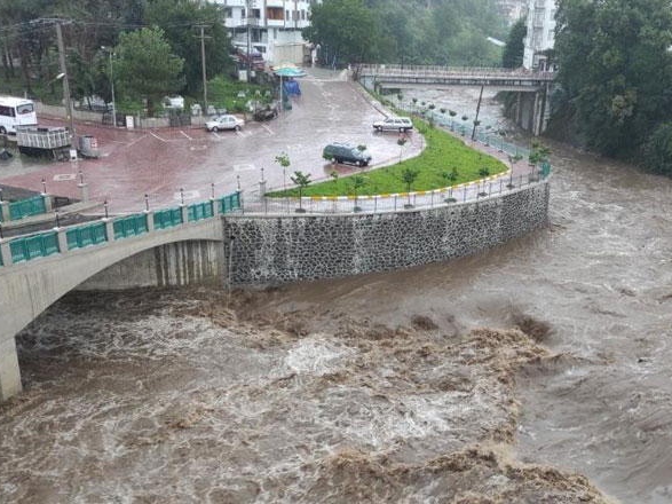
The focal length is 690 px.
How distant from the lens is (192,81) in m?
59.6

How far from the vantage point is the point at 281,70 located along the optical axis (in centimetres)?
5617

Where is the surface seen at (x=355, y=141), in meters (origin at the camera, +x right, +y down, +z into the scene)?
(1.29, -7.22, 44.82)

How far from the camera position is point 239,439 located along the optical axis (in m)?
20.3

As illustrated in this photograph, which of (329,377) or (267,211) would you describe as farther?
(267,211)

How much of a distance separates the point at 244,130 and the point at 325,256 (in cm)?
1997

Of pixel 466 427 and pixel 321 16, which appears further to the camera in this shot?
pixel 321 16

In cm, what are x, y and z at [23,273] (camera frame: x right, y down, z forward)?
(-981, 67, 2226)

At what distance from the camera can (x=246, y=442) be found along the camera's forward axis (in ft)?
66.2

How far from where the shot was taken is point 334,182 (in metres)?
34.2

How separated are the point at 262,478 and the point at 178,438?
3.17 metres

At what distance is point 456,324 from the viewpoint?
27.1m

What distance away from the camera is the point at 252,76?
6821 centimetres

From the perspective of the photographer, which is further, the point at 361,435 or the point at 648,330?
the point at 648,330

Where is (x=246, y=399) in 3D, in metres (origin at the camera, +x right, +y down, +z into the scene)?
(-2.86, 4.73, 22.27)

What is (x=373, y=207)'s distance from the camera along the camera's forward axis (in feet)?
103

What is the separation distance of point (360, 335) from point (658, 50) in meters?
39.2

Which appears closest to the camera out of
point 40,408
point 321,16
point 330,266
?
point 40,408

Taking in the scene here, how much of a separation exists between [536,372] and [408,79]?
152 feet

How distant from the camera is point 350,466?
18870 millimetres

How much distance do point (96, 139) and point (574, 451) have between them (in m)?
34.9

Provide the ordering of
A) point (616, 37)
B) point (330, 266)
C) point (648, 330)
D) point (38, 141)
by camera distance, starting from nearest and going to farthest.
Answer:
1. point (648, 330)
2. point (330, 266)
3. point (38, 141)
4. point (616, 37)

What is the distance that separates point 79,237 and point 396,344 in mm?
11792
